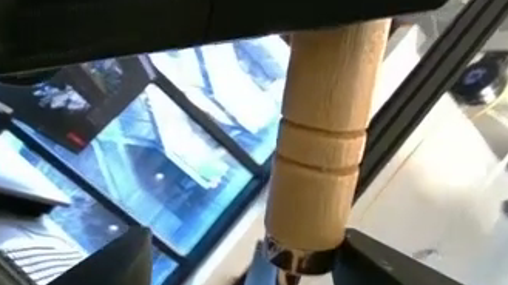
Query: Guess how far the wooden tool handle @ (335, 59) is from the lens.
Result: 3.3 in
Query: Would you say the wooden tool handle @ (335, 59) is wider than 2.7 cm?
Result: no
